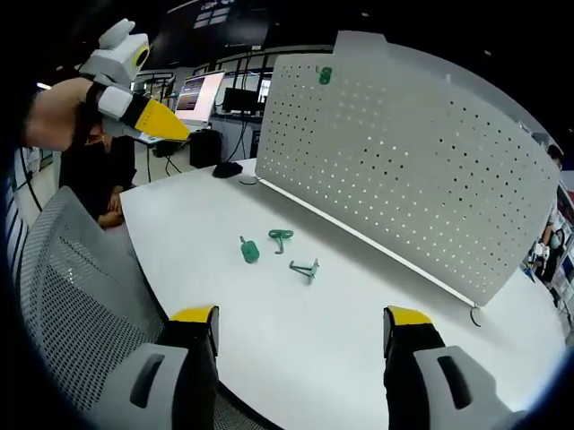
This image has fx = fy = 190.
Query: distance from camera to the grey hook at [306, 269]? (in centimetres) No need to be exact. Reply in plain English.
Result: Measured from the camera, the grey hook at [306, 269] is 29 cm away.
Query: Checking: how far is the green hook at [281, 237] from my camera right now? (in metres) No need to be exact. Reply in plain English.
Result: From where the picture was taken, the green hook at [281, 237] is about 0.33 m away.
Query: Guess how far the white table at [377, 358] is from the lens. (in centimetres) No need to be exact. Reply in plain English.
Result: Looking through the camera, the white table at [377, 358] is about 18 cm away.
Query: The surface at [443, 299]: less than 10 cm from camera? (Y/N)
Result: N
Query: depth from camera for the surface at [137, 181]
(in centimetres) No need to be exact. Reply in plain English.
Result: The surface at [137, 181] is at a depth of 176 cm.
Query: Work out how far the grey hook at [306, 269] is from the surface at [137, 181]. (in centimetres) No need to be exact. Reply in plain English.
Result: Straight-line distance, the grey hook at [306, 269] to the surface at [137, 181]: 261 cm.
